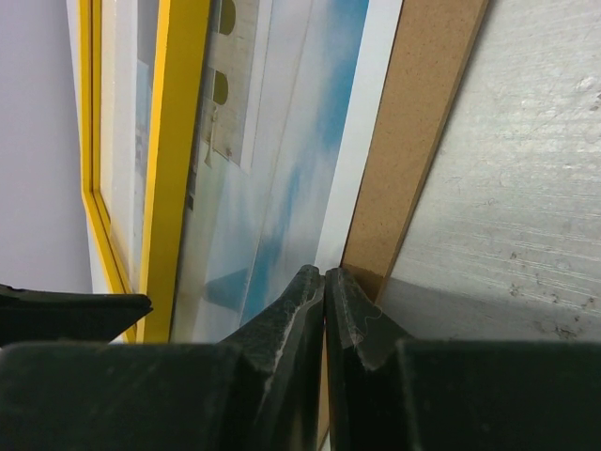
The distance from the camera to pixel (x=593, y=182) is 8 cm.
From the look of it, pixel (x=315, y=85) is 15 cm from the camera.
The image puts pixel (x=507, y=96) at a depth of 9 cm.
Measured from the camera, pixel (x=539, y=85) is 9 cm away.
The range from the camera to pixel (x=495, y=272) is 10 cm.
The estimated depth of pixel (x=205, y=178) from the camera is 25 cm.
